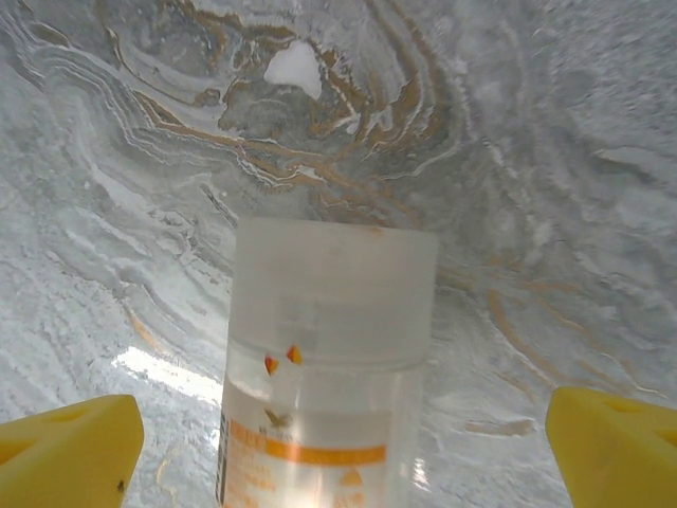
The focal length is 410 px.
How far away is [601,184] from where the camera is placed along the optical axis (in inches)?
5.58

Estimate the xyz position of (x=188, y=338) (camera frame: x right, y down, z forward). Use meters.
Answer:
(-0.057, 0.031, 0.154)

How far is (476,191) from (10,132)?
0.175m

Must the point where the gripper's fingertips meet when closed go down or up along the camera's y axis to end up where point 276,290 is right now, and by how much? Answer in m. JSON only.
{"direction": "up", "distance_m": 0.027}

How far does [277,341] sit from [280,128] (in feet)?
0.276

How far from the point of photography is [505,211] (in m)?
0.144

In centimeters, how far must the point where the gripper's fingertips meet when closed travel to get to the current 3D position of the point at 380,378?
1.1

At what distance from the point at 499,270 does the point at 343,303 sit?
0.239 ft

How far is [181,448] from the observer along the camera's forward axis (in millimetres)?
157

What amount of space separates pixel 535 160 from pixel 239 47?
11.2 cm

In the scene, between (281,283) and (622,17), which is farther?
(622,17)

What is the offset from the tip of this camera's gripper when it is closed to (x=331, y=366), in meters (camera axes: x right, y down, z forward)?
(-0.003, -0.009, 0.003)

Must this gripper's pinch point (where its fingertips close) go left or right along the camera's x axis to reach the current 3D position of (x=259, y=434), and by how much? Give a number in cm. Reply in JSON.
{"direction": "left", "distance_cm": 2.0}

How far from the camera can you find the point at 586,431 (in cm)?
8.0

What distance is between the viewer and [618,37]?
0.139 meters

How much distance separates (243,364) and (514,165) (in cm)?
11.1

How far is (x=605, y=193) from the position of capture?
0.465 feet

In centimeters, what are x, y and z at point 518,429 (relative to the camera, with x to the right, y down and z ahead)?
(6.4, 6.3, 14.8)

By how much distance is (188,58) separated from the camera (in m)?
0.149

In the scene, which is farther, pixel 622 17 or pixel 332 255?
pixel 622 17

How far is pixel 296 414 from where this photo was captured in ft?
0.311

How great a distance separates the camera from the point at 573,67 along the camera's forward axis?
0.140 m

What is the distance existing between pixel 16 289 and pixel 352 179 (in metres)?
0.136

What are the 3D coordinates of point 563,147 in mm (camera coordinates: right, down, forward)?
(77, -37, 142)

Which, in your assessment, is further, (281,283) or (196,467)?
(196,467)
